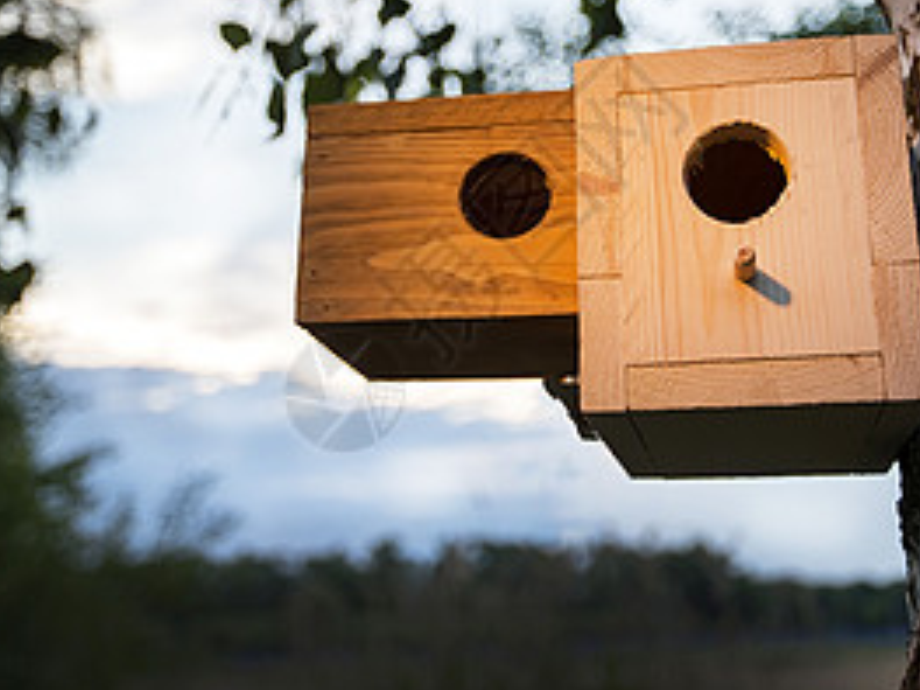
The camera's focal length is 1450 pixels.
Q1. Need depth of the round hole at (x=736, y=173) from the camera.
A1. ~0.757 metres

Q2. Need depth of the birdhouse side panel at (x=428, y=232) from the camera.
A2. ~0.657 metres

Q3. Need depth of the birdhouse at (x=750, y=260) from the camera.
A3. ~0.573 metres

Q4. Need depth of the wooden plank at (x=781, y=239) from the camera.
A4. ~0.581 metres

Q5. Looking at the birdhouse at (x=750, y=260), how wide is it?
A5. ~0.169 metres

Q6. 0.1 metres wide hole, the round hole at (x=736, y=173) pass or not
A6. Yes

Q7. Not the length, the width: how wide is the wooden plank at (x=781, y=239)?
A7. ~0.108 metres

